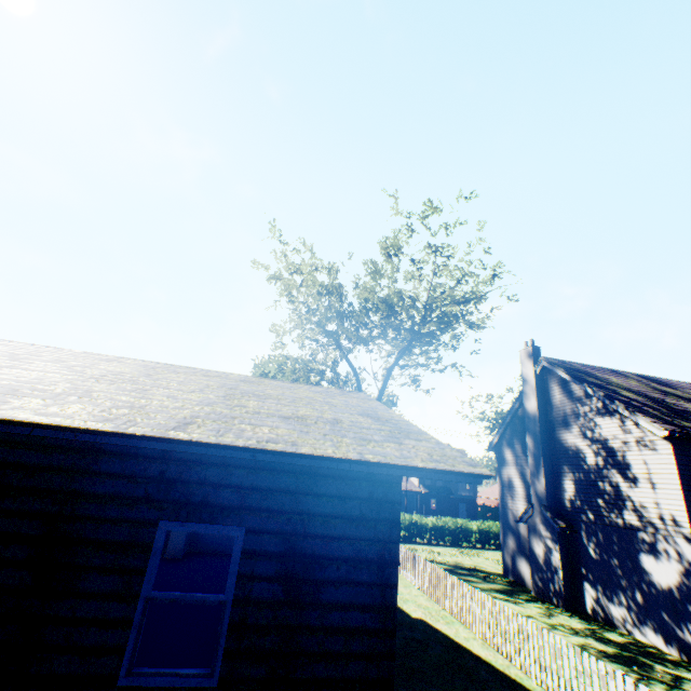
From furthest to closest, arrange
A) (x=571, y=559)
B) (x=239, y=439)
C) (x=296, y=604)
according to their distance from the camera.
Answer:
(x=571, y=559), (x=296, y=604), (x=239, y=439)

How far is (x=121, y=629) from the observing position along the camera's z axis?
12.7 ft

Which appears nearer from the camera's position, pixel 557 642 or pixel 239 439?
pixel 239 439

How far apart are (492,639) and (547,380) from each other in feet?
40.9

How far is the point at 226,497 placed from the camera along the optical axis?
450cm

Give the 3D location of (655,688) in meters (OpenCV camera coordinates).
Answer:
(8.04, 8.88, 8.95)

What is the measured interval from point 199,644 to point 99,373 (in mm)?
5563

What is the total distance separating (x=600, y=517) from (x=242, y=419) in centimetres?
1658

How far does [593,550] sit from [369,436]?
1564cm

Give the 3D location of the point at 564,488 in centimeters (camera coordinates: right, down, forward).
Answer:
(1032, 675, 1631)

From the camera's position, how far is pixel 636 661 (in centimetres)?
1041

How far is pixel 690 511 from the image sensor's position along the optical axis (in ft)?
37.9

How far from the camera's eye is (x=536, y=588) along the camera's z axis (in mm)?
16219

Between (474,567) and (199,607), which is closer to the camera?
(199,607)

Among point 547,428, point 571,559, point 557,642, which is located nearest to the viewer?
point 557,642

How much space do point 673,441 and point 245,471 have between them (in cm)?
1523

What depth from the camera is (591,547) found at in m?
14.5

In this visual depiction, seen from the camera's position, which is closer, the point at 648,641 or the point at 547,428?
the point at 648,641

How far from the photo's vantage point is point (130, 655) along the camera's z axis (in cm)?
380

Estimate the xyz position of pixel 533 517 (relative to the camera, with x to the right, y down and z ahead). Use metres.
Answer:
(9.30, 8.50, 17.05)

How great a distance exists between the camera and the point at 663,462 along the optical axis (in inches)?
488

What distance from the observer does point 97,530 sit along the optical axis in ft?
13.5

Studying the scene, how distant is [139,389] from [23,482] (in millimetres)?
1781
